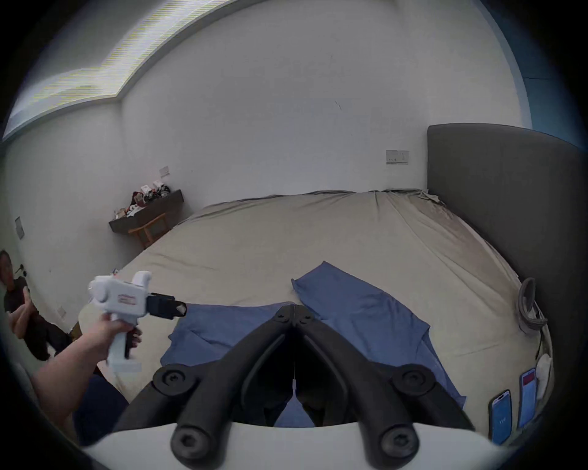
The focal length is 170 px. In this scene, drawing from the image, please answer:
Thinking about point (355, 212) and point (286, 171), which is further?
point (286, 171)

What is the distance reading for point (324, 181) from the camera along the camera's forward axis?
1.258 meters

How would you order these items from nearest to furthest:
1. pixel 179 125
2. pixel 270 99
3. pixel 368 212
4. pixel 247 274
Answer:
pixel 247 274 < pixel 368 212 < pixel 270 99 < pixel 179 125

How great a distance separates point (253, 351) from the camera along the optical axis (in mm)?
63

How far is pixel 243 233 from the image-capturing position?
0.880 meters

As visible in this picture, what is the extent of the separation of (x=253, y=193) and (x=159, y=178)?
48.89 inches

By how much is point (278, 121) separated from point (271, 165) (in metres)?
0.346

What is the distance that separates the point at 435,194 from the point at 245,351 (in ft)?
4.427

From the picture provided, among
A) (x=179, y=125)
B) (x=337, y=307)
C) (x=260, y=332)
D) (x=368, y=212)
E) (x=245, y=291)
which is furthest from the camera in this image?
(x=179, y=125)

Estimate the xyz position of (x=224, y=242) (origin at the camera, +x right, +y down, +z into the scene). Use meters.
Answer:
(-0.346, 0.037, 0.824)

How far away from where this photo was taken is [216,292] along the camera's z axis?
51.8 cm

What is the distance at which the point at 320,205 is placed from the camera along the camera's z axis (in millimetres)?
1066

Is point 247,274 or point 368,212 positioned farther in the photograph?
point 368,212

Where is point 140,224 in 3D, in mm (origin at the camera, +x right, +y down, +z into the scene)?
(-1322, -95, 1123)

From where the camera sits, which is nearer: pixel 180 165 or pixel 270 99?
pixel 270 99

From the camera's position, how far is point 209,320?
0.417 meters

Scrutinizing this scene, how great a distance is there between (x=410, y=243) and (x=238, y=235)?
31.12 inches

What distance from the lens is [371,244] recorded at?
61.7 cm

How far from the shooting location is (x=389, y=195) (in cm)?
106.0

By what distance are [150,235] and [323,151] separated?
1.606m

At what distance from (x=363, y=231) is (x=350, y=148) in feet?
2.331

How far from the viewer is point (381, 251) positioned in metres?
0.572

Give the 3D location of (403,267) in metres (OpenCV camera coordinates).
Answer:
(0.350, 0.102, 0.478)
